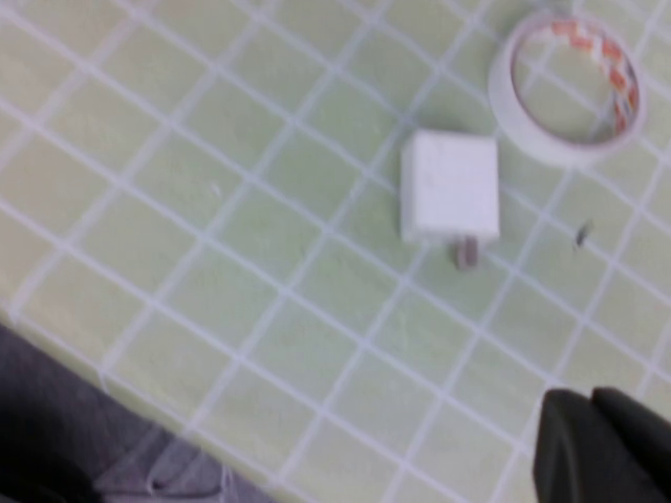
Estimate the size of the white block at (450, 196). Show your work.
True span ≈ 5.9 cm
Edge pixels: (449, 242), (452, 133)
Span in pixels = sqrt((452 - 449)^2 + (242 - 133)^2) = 109 px
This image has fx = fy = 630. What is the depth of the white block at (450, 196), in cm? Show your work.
Distance from the camera = focal length * true span / span in pixels = 630 * 5.9 / 109 = 34.1 cm
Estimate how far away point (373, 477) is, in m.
0.329
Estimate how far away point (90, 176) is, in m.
0.325
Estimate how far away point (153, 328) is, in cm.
31.7
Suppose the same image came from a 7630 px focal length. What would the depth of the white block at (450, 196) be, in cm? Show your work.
Distance from the camera = focal length * true span / span in pixels = 7630 * 5.9 / 109 = 413.0 cm
